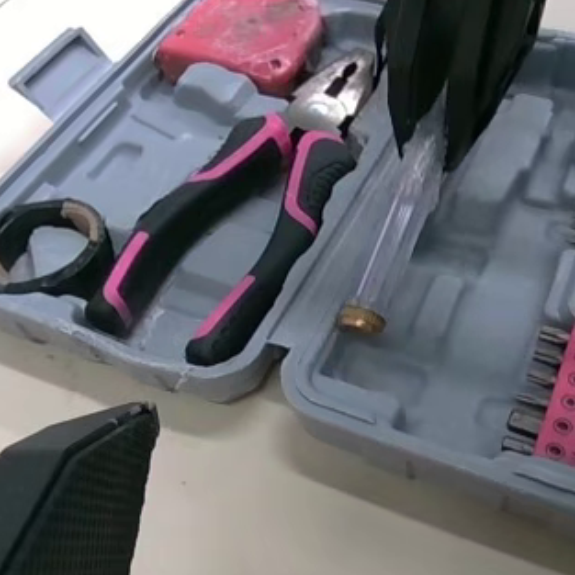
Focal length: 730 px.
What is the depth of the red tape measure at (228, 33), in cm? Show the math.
Real size ≈ 6.5 cm
Edges: (173, 26), (320, 45)
Size in the image = √((320 - 173)² + (45 - 26)²) = 148 px
Distance = focal length · real size / size in the image = 730 · 6.5 / 148 = 32.1 cm
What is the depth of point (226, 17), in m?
0.312
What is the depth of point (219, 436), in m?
0.211
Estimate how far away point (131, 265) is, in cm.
22.7
